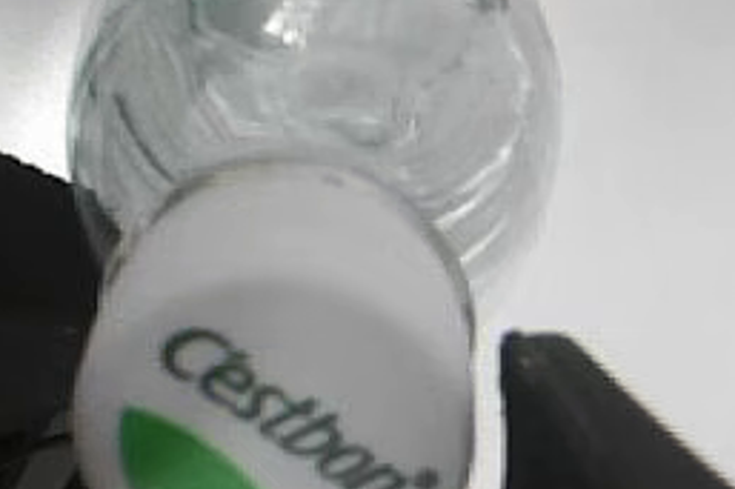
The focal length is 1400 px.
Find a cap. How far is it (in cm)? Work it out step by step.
Pixel: (281, 421)
Endpoints: (75, 384), (473, 384)
Size in the image = 473 - 75 = 398 px
Actual size ≈ 3.0 cm
Distance from the camera = focal length × actual size / size in the image = 1400 × 3.0 / 398 = 10.6 cm
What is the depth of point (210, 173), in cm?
11.3
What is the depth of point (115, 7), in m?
0.165
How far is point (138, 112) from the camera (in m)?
0.160
